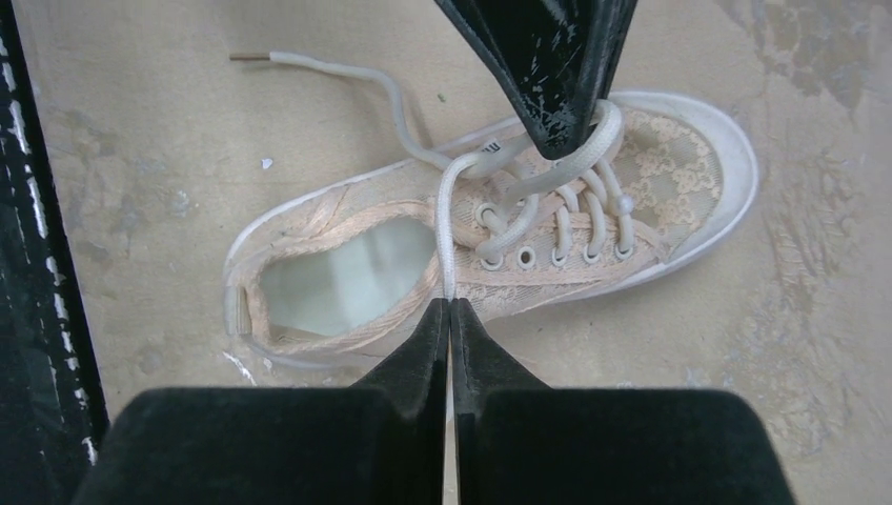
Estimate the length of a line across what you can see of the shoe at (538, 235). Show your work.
True size ≈ 18.8 cm
Endpoints: (273, 208), (705, 252)
Size in pixels = sqrt((705 - 273)^2 + (252 - 208)^2) = 434 px
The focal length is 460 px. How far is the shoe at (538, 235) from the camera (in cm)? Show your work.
Distance = focal length * true size / size in pixels = 460 * 18.8 / 434 = 19.9 cm
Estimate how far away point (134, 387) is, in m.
0.213
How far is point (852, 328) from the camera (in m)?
0.262
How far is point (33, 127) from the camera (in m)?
0.214
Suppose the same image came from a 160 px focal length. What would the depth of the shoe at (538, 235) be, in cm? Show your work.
Distance = focal length * true size / size in pixels = 160 * 18.8 / 434 = 6.9 cm
